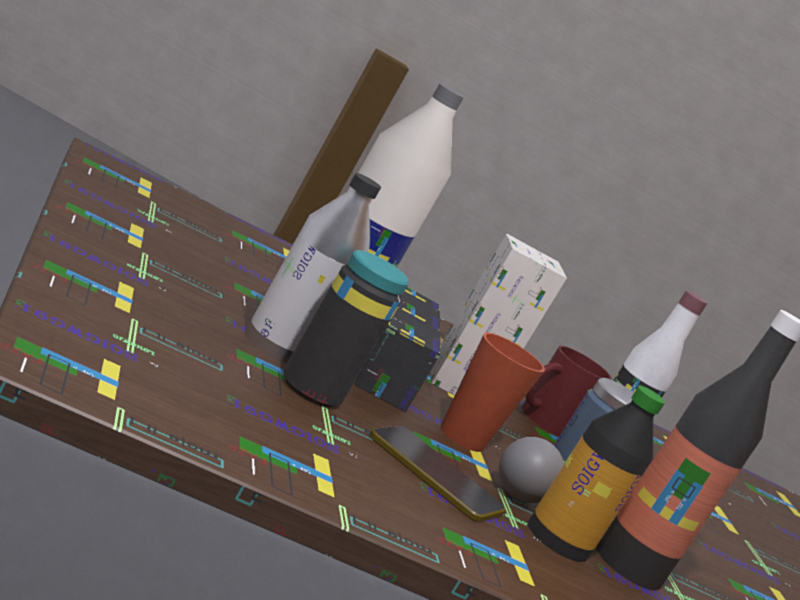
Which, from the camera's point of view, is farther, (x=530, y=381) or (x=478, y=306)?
(x=478, y=306)

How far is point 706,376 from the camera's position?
16.065ft

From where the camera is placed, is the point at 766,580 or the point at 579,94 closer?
the point at 766,580

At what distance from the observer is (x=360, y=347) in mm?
1337

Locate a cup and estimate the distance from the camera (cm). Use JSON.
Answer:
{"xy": [490, 391], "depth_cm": 144.6}

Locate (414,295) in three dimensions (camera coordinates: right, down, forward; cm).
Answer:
(1.7, -0.5, 161.8)

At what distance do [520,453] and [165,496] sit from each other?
1.498 metres

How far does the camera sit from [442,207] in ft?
15.844

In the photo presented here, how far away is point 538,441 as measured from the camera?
1395 millimetres

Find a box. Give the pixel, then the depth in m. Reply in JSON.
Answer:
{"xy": [499, 307], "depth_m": 1.588}

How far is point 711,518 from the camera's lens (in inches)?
67.74

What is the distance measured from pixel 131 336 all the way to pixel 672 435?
20.97 inches

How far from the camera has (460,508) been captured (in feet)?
4.263

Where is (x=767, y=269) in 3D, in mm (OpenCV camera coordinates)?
(1270, -105, 4792)

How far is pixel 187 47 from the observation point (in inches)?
187.73

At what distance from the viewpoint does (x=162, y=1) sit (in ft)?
15.547

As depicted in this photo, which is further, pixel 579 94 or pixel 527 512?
pixel 579 94

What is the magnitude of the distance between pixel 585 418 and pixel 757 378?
28.3cm

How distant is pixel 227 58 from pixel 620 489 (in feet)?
12.078
